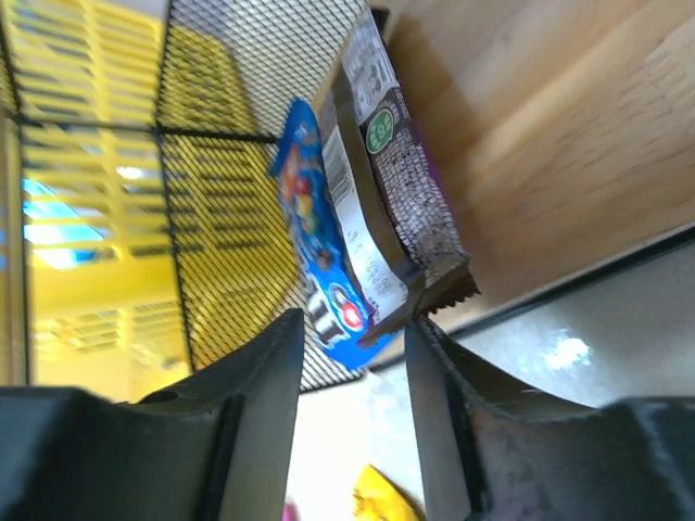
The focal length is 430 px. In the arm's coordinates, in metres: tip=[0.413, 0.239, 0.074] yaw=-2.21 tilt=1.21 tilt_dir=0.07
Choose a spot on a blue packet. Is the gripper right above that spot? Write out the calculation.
Blue packet: at (337, 309)
Spot straight below the gripper: (400, 312)
Gap right in the picture ≈ -0.050 m
Gap up in the picture ≈ -0.007 m
Picture right, in the arm's axes = (cos(yaw), sin(yaw)) = (cos(-2.21), sin(-2.21)) = (-0.597, -0.803)
Picture up, in the arm's axes = (-sin(yaw), cos(yaw)) = (0.803, -0.597)
Move = gap right × picture right + gap up × picture up = -0.050 × (-0.597, -0.803) + (-0.007) × (0.803, -0.597) = (0.024, 0.044) m
Target = tip + move = (0.413, 0.239) + (0.024, 0.044) = (0.437, 0.283) m
Length of the move = √(0.024² + 0.044²) = 0.050 m
Lined up (within 0.02 m)? 0.050 ≥ 0.02, so no
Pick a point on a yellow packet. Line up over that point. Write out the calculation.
Yellow packet: at (380, 502)
Spot straight below the gripper: (400, 312)
Gap right in the picture ≈ -0.053 m
Gap up in the picture ≈ -0.115 m
Picture right, in the arm's axes = (cos(yaw), sin(yaw)) = (cos(-2.21), sin(-2.21)) = (-0.597, -0.803)
Picture up, in the arm's axes = (-sin(yaw), cos(yaw)) = (0.803, -0.597)
Move = gap right × picture right + gap up × picture up = -0.053 × (-0.597, -0.803) + (-0.115) × (0.803, -0.597) = (-0.061, 0.111) m
Target = tip + move = (0.413, 0.239) + (-0.061, 0.111) = (0.352, 0.350) m
Length of the move = √((-0.061)² + 0.111²) = 0.127 m
Lined up already (within 0.02 m)? 0.127 ≥ 0.02, so no
